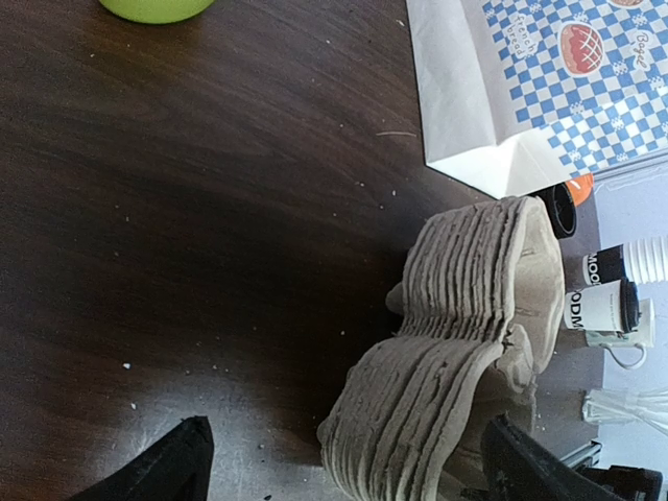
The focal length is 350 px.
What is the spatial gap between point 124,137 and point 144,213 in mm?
49

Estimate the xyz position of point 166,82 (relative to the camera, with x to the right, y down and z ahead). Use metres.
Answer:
(-0.115, -0.115, 0.188)

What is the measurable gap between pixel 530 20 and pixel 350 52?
17.4cm

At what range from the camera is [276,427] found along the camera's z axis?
20.0 centimetres

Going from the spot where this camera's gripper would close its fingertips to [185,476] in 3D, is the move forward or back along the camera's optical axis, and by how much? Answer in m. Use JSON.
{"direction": "back", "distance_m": 0.017}

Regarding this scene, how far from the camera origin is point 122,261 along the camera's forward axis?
6.46 inches

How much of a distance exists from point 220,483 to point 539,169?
0.404 m

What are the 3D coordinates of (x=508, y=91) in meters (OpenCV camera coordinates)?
(0.144, -0.147, 0.259)

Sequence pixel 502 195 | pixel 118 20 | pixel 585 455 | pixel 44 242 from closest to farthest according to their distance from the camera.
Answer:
pixel 44 242 → pixel 118 20 → pixel 502 195 → pixel 585 455

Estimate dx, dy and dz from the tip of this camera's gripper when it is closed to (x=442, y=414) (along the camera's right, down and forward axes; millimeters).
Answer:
(40, 12, 39)

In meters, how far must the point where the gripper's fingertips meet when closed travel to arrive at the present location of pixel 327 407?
0.139

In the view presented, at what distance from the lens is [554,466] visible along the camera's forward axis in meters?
0.060

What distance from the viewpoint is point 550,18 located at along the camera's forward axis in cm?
22.0

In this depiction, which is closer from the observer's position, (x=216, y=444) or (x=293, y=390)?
(x=216, y=444)

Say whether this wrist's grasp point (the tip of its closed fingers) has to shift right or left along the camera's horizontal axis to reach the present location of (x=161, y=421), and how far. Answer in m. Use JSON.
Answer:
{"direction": "left", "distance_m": 0.101}

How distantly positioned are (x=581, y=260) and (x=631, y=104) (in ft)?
1.483

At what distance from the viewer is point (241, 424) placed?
188 mm

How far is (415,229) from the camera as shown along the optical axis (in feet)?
0.989

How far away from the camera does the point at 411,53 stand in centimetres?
35.1

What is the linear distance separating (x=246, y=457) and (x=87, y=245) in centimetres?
15.3

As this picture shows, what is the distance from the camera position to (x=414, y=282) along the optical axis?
0.702 feet

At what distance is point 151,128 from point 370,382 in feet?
0.630

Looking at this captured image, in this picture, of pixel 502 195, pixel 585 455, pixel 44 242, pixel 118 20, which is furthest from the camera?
pixel 585 455

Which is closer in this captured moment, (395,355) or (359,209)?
(395,355)

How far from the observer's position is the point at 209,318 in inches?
7.43

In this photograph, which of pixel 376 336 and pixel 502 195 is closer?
pixel 376 336

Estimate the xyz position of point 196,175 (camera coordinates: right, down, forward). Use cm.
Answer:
(-8.9, -5.1, 19.6)
